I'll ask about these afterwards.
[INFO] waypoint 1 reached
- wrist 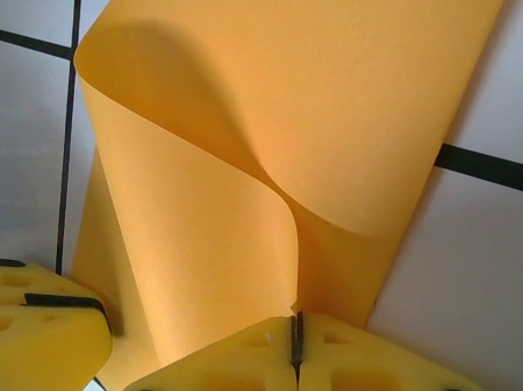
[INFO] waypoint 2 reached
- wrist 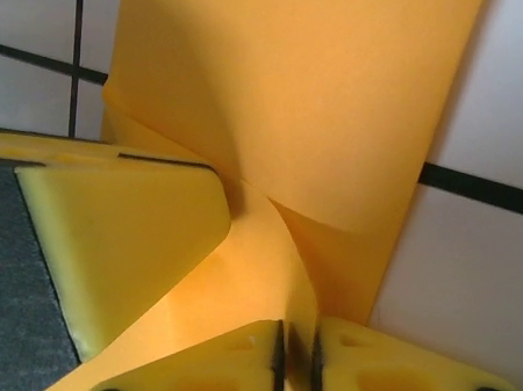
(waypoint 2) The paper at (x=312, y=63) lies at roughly 89 millimetres from the camera.
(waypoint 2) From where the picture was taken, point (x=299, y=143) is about 94 millimetres away.
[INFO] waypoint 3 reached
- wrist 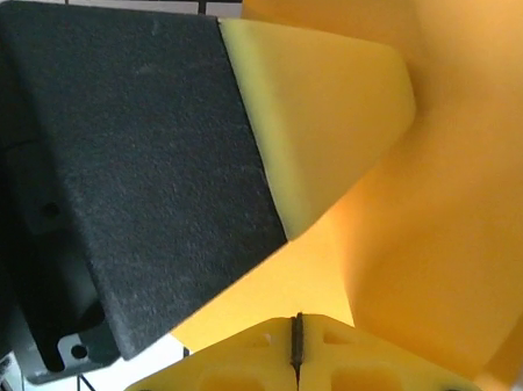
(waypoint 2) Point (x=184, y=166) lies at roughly 99 millimetres from the camera.
